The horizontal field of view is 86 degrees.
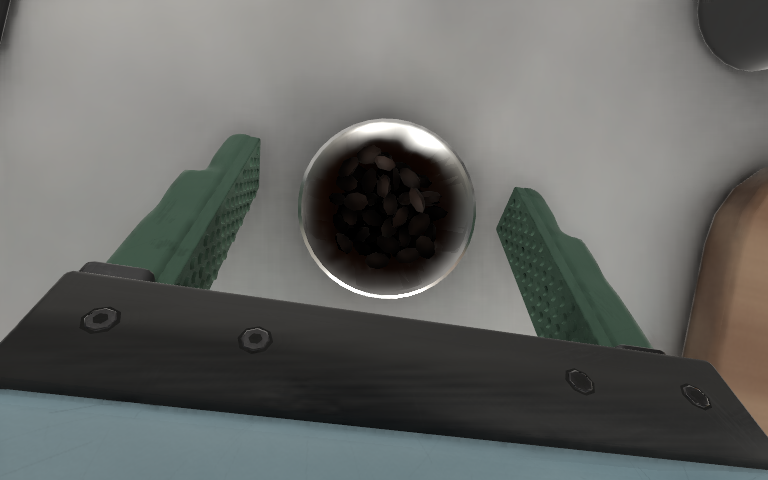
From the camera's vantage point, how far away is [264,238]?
0.166 meters

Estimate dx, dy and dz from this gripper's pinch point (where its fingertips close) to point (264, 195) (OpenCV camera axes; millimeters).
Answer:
(-49, 2, 15)

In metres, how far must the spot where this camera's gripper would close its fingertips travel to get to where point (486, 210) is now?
0.051

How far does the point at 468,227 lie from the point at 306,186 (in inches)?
2.20

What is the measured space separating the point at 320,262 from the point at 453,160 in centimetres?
5.6

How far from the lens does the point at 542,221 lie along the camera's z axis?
133 mm

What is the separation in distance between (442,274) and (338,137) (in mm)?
57

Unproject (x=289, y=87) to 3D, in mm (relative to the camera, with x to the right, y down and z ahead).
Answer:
(-38, -62, 167)

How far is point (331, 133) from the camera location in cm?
16.9

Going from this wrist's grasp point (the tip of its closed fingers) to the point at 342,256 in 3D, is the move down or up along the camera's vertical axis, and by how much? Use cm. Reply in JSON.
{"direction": "down", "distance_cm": 2.6}

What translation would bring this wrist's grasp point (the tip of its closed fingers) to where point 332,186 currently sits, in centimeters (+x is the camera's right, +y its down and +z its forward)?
(-2.0, 0.0, 0.1)

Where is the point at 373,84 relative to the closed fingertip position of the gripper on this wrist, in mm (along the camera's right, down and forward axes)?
(-5, -45, 20)

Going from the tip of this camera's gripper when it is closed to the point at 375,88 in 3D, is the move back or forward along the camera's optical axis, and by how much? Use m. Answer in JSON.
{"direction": "forward", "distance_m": 0.020}

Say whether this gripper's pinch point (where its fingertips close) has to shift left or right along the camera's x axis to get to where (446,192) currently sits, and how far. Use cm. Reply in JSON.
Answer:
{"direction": "right", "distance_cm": 2.2}

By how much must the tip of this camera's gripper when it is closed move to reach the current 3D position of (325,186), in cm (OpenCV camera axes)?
(-2.2, 0.1, -0.5)

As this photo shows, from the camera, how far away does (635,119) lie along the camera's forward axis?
0.186m

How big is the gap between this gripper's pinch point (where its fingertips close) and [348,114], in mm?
40

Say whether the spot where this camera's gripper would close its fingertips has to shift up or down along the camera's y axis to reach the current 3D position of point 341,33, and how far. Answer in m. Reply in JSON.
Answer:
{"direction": "up", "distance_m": 0.065}

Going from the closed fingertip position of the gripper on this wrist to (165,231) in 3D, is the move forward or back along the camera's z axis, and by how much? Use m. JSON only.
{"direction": "back", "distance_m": 0.060}

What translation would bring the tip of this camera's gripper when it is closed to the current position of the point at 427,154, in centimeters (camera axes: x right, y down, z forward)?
(1.4, -1.1, -0.5)
